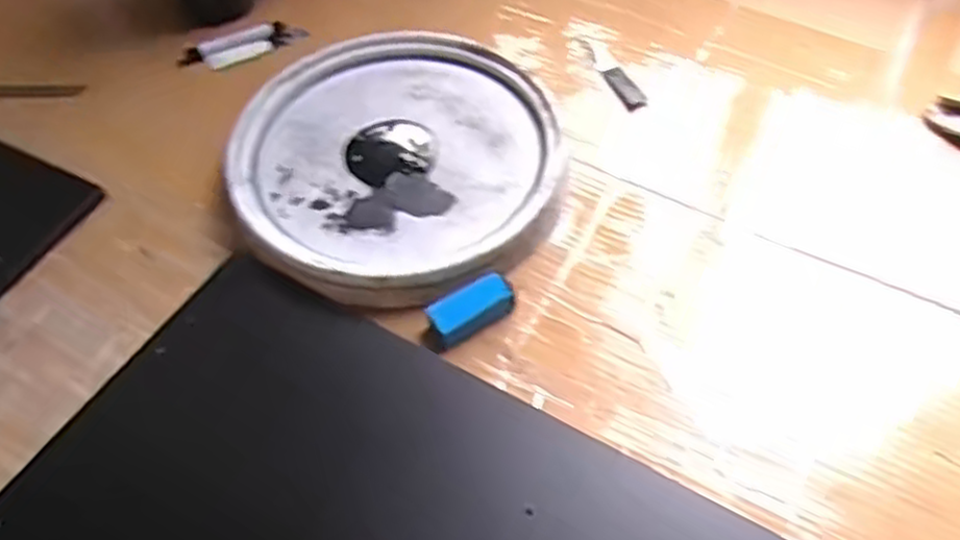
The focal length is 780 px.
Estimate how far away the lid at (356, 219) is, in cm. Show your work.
Opposite edges: (222, 170), (567, 170)
Real size ≈ 30.5 cm
Size in pixels = 567 − 222 = 345 px
Depth = focal length × real size / size in pixels = 780 × 30.5 / 345 = 69.0 cm
